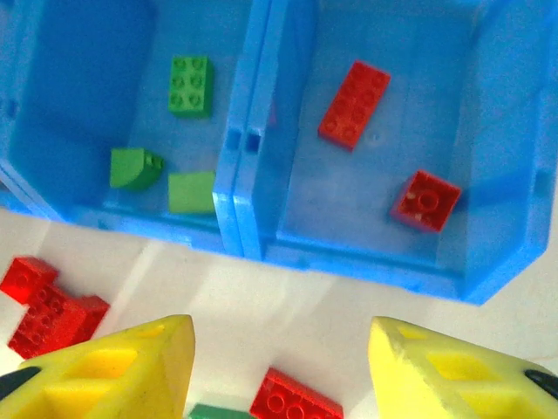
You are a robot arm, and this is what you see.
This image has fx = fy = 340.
The approach depth from the fingertips to the single red brick at (296, 402) is about 0.09 m.
The single red brick at (296, 402) is positioned to the gripper's right.
